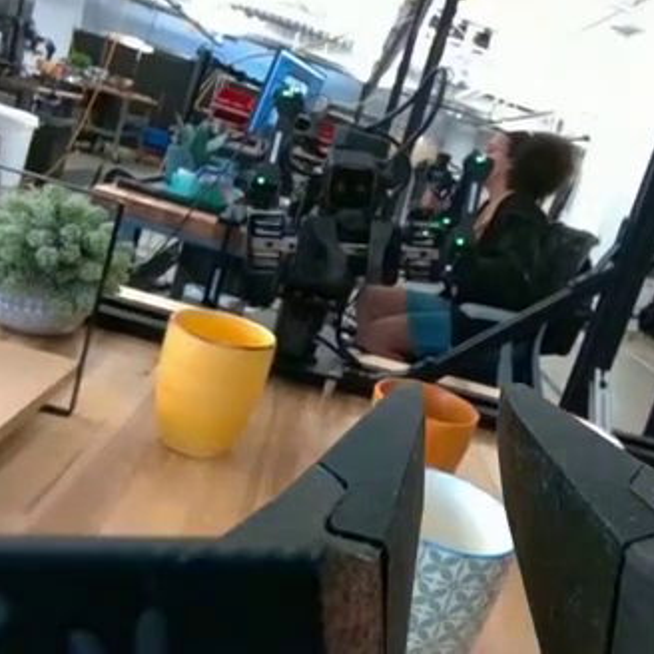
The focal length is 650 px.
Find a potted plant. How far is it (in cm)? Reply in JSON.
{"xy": [40, 236], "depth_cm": 59.6}
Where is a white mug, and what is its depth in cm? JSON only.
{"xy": [471, 517], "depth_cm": 36.5}
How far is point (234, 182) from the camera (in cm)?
207.3
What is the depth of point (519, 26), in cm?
452.5
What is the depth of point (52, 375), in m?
0.479
